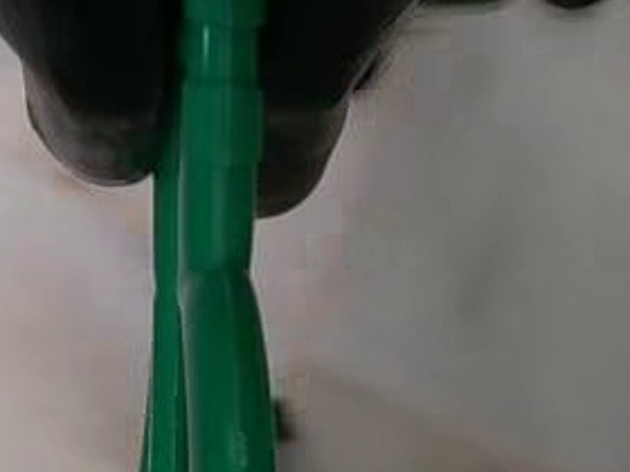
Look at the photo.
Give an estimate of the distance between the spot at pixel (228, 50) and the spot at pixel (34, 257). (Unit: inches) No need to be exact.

Approx. 21 in.

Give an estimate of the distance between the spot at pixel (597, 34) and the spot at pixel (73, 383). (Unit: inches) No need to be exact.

Approx. 17 in.

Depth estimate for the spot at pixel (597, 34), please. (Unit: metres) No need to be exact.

Approx. 0.65 m.

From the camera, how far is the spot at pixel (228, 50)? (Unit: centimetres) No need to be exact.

Approx. 6 cm.

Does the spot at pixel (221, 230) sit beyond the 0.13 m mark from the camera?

No.

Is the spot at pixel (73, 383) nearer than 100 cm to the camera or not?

Yes.

